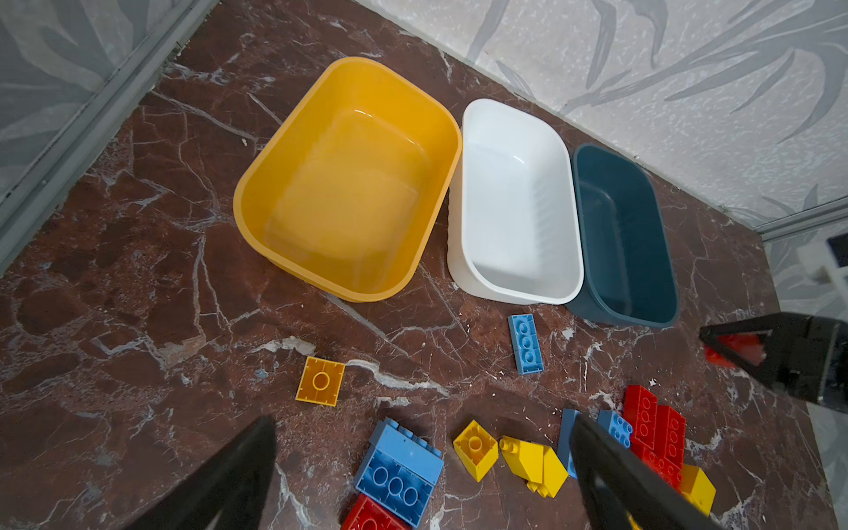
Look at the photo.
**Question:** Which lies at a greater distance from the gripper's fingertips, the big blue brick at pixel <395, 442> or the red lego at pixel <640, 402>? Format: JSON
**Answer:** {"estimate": "red lego"}

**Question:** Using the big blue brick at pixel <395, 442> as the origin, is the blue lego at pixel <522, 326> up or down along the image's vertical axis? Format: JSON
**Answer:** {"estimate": "up"}

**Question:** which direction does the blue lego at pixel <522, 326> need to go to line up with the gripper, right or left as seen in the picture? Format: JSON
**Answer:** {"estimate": "left"}

